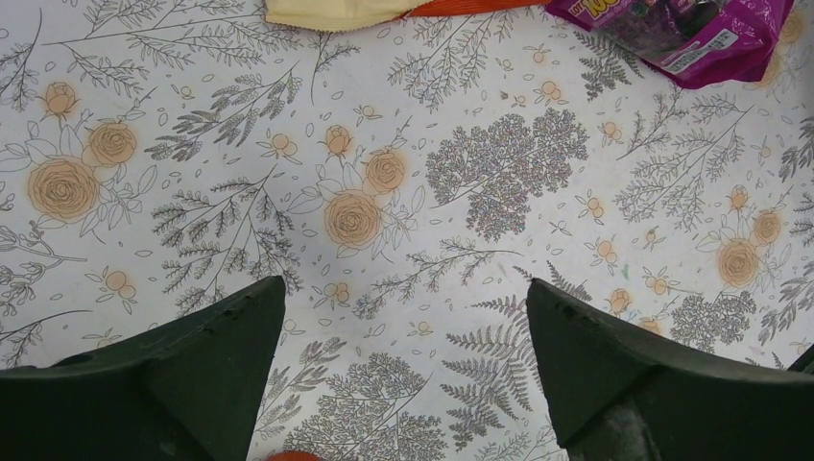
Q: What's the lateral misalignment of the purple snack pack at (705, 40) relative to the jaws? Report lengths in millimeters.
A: right 202 mm
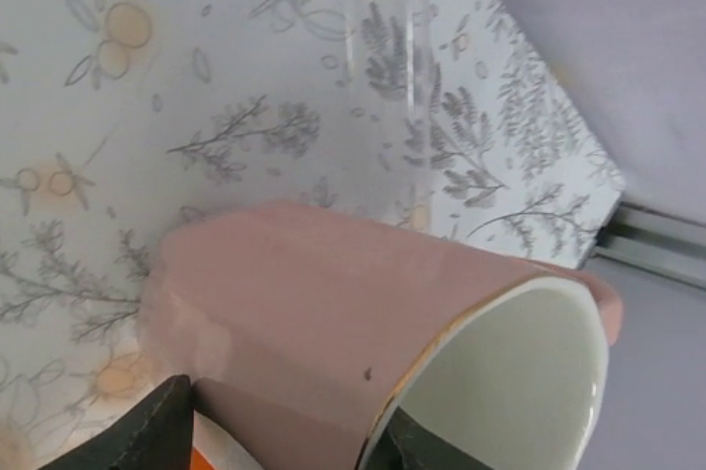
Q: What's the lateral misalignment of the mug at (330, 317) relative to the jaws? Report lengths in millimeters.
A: right 13 mm
